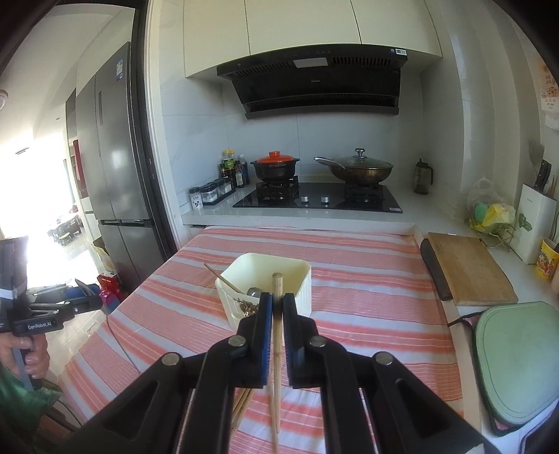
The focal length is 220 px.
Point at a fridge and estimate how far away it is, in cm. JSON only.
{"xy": [109, 139], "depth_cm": 83.8}
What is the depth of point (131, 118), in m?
0.729
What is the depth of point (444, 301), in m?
0.368
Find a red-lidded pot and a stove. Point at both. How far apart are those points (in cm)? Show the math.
Red-lidded pot: pixel (274, 167), depth: about 98.1 cm
Stove: pixel (282, 194), depth: about 102.8 cm
Offset across the image: about 12.9 cm
Depth offset = 102.8 - 98.1 = 4.7 cm
Total distance = sqrt(offset across the image^2 + depth offset^2) = sqrt(12.9^2 + 4.7^2) = 13.7 cm
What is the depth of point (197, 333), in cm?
42.3
